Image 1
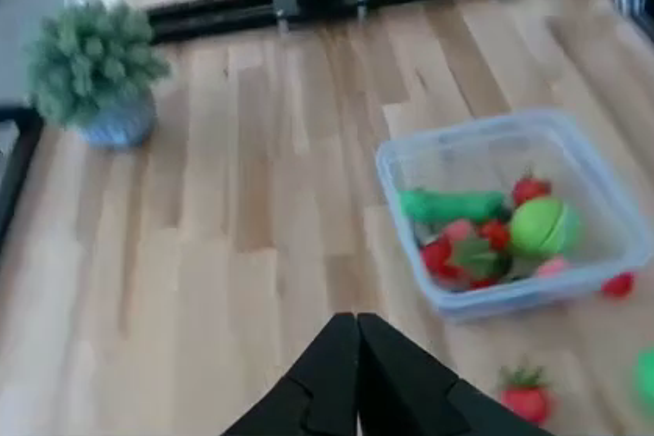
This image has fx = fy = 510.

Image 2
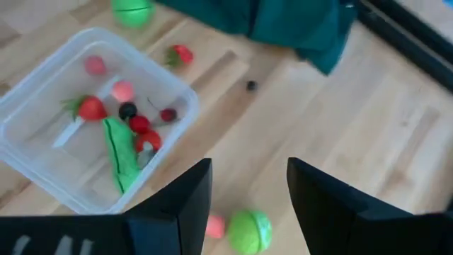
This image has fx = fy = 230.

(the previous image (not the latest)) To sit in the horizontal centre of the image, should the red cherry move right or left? left
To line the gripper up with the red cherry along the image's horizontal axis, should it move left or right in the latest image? left
